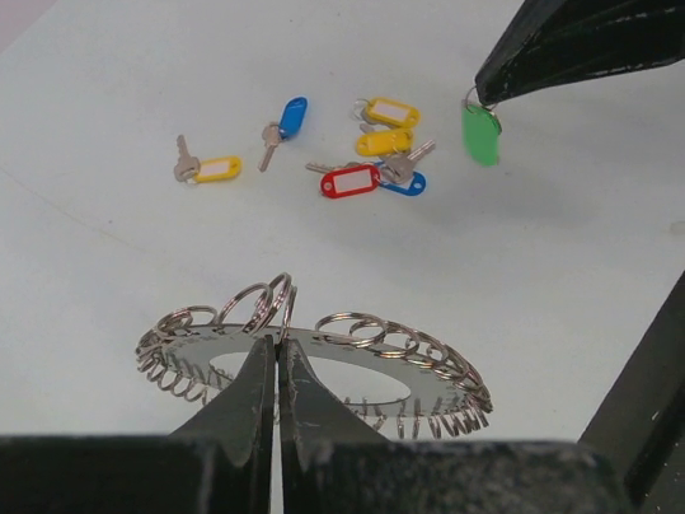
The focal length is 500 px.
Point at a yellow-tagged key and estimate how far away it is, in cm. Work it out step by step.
Position in the image: (398, 140)
Opposite edges: (355, 146), (413, 138)
Size in the image = sqrt((413 - 355)**2 + (146 - 138)**2) = 59 px
Physical size ~ 4.8 cm
Depth = focal length * physical size / size in the image = 500 * 4.8 / 59 = 40.7 cm
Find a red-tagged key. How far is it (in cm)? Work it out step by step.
Position in the image: (356, 180)
Opposite edges: (320, 187), (379, 175)
Size in the image = sqrt((379 - 320)**2 + (187 - 175)**2) = 60 px
Physical size ~ 4.8 cm
Depth = focal length * physical size / size in the image = 500 * 4.8 / 60 = 40.0 cm
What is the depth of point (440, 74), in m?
0.442
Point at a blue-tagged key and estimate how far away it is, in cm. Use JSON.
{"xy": [294, 115], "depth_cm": 44.4}
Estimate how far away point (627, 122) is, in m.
0.388
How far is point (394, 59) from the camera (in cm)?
46.0
